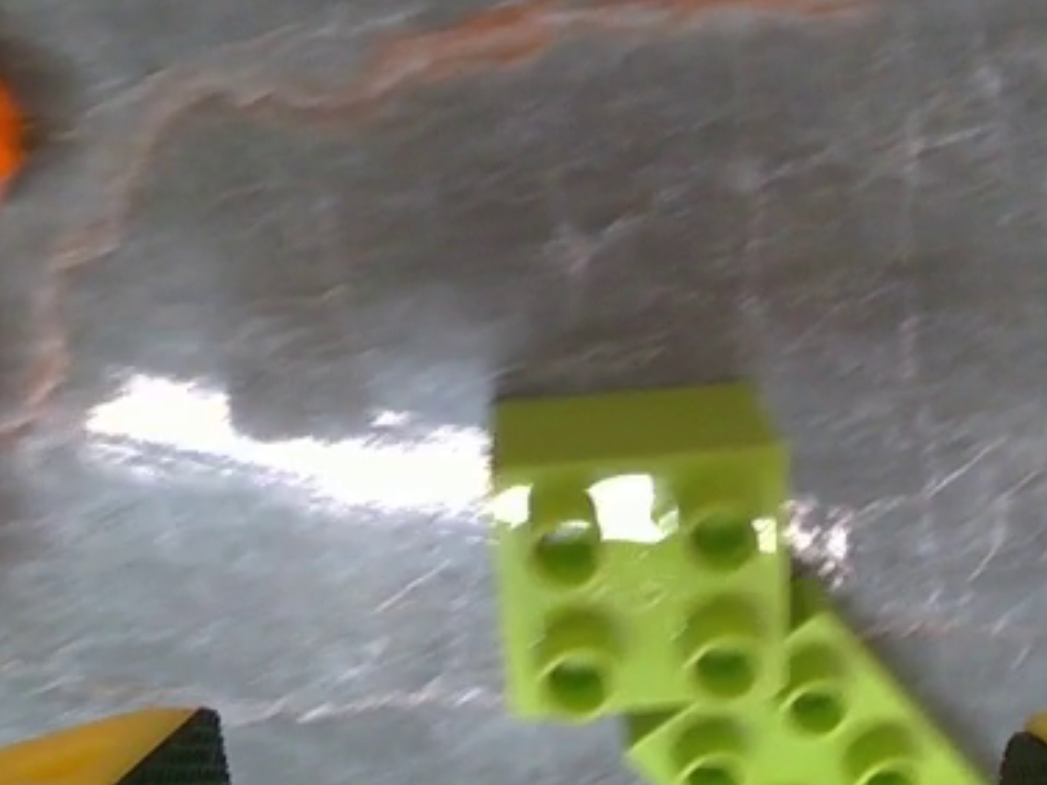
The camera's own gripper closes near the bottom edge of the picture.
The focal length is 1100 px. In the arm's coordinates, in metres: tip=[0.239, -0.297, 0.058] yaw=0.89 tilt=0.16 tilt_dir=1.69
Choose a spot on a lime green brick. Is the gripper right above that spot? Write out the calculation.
Lime green brick: pixel (640, 557)
Spot straight below the gripper: (587, 604)
Gap right in the picture: about 0.005 m
Gap up in the picture: about 0.004 m
Picture right, in the arm's axes = (cos(yaw), sin(yaw)) = (cos(0.89), sin(0.89)) = (0.629, 0.777)
Picture up, in the arm's axes = (-sin(yaw), cos(yaw)) = (-0.777, 0.629)
Move = gap right * picture right + gap up * picture up = 0.005 * (0.629, 0.777) + 0.004 * (-0.777, 0.629) = (0.000, 0.006) m
Target = tip + move = (0.239, -0.297) + (0.000, 0.006) = (0.239, -0.291) m
Length of the move = sqrt(0.000^2 + 0.006^2) = 0.006 m
Lined up (within 0.02 m)? 0.006 < 0.02, so yes
